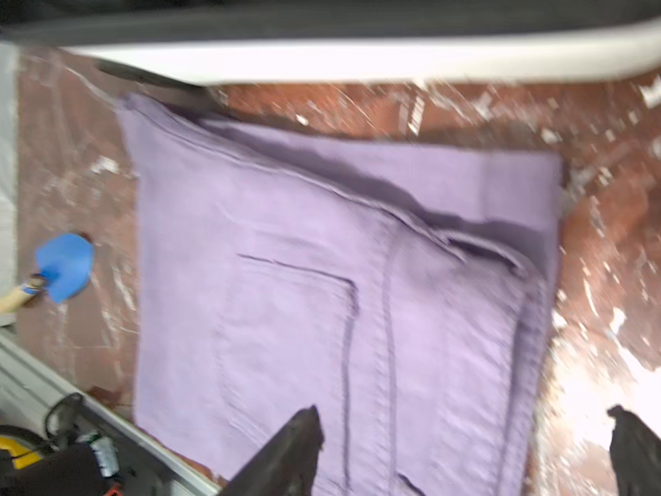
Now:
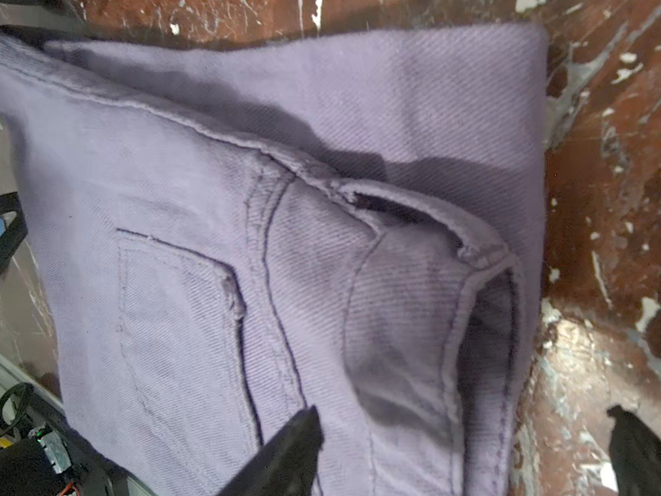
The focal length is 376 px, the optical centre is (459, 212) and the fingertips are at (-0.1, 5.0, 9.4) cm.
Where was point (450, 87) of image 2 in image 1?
[509, 183]
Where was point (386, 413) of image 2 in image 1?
[462, 370]
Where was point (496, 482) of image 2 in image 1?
[524, 424]
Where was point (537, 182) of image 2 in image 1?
[554, 238]
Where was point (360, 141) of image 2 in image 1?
[447, 206]
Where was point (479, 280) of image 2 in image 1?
[526, 286]
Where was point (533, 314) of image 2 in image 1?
[549, 318]
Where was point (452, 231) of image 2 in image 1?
[512, 261]
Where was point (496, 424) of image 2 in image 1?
[527, 385]
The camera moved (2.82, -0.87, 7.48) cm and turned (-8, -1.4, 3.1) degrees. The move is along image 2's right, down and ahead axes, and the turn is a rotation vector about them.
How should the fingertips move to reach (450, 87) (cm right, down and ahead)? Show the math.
Match in image 1: (509, 183)
Lens distortion: small
Without the rotation = (509, 183) rotated by (8, 1.4, -3.1) degrees = (516, 126)
Parallax in x = 516 - 450 = 66 px
Pixels from centre = 516 - 459 = 57 px
Depth = (focal length * move right - pixels from centre * move ahead) / parallax = (376 * 2.82 - 57 * 7.48) / 66 = (1060.32 - 426.36) / 66 = 633.96 / 66 = 9.6 cm
Right of the camera ~ -0.2 cm
Down from the camera ~ -3.0 cm
From the fingertips = (right, down, depth) - fingertips = (-0.2, -3.0, 9.6) - (-0.1, 5.0, 9.4) = (-0.1, -8.0, 0.2) cm
Between the fingers? no
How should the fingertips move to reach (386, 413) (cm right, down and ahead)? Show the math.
Match in image 1: (462, 370)
Lens distortion: small
Without the rotation = (462, 370) rotated by (8, 1.4, -3.1) degrees = (478, 311)
Parallax in y = 311 - 413 = -102 px
Pixels from centre = 311 - 212 = 99 px
Depth = (focal length * move down - pixels from centre * move ahead) / parallax = (376 * (-0.87) - 99 * 7.48) / (-102) = (-327.12 - 740.52) / (-102) = -1067.64 / (-102) = 10.5 cm
Right of the camera ~ -2.0 cm
Down from the camera ~ 5.2 cm
From the fingertips = (right, down, depth) - fingertips = (-2.0, 5.2, 10.5) - (-0.1, 5.0, 9.4) = (-1.9, 0.2, 1.1) cm
Between the fingers? maybe
